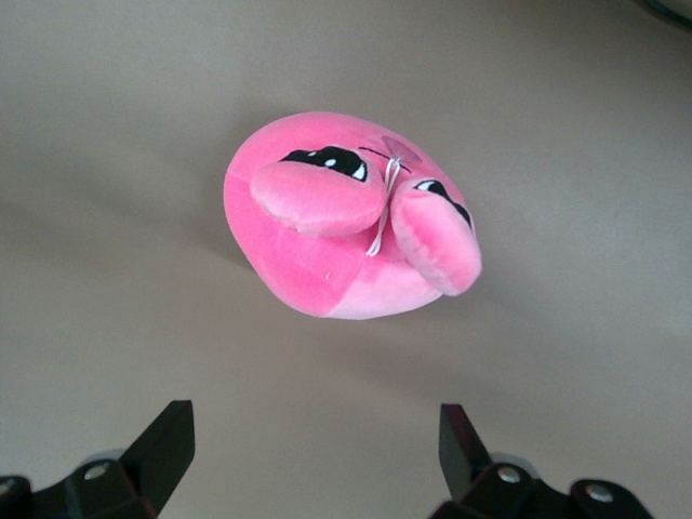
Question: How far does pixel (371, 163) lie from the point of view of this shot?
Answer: 203 millimeters

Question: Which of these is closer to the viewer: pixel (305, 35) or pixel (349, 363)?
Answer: pixel (305, 35)

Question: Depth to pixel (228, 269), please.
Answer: 393 millimeters

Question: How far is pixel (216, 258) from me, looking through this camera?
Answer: 391 millimeters

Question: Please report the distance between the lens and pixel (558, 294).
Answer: 405 millimeters

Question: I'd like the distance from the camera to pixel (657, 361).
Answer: 427 millimeters

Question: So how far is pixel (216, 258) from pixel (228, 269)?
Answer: 15 millimeters

